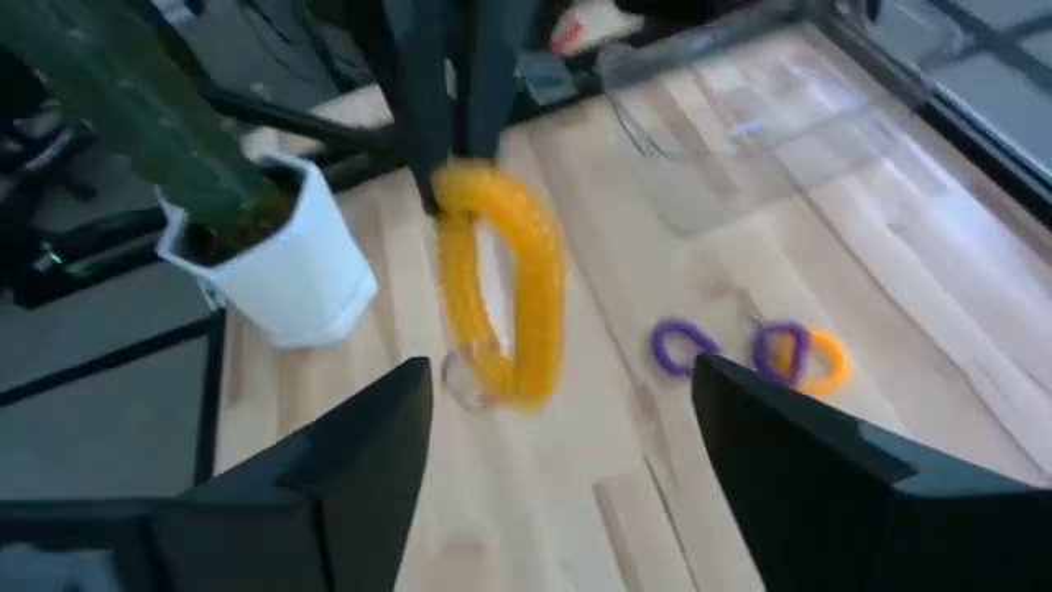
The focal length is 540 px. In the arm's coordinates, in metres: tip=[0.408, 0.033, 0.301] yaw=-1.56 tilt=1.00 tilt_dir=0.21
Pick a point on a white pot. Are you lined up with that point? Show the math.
White pot: at (298, 282)
Going straight down, the gripper lands at: (574, 384)
Error right in the picture ≈ -0.269 m
Error up in the picture ≈ 0.218 m
Picture right, in the arm's axes = (cos(yaw), sin(yaw)) = (cos(-1.56), sin(-1.56)) = (0.011, -1.000)
Picture up, in the arm's axes = (-sin(yaw), cos(yaw)) = (1.000, 0.011)
Move = error right × picture right + error up × picture up = -0.269 × (0.011, -1.000) + 0.218 × (1.000, 0.011) = (0.215, 0.271) m
New position = tip + move = (0.408, 0.033) + (0.215, 0.271) = (0.623, 0.304) m
Length of the move = √(0.215² + 0.271²) = 0.346 m
Lined up (within 0.02 m)? 0.346 ≥ 0.02, so no
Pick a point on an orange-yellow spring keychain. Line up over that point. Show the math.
Orange-yellow spring keychain: at (480, 194)
Going straight down, the gripper lands at: (574, 384)
Error right in the picture ≈ -0.013 m
Error up in the picture ≈ 0.032 m
Picture right, in the arm's axes = (cos(yaw), sin(yaw)) = (cos(-1.56), sin(-1.56)) = (0.011, -1.000)
Picture up, in the arm's axes = (-sin(yaw), cos(yaw)) = (1.000, 0.011)
Move = error right × picture right + error up × picture up = -0.013 × (0.011, -1.000) + 0.032 × (1.000, 0.011) = (0.032, 0.013) m
New position = tip + move = (0.408, 0.033) + (0.032, 0.013) = (0.440, 0.046) m
Length of the move = √(0.032² + 0.013²) = 0.035 m
Lined up before moving (within 0.02 m)? 0.035 ≥ 0.02, so no
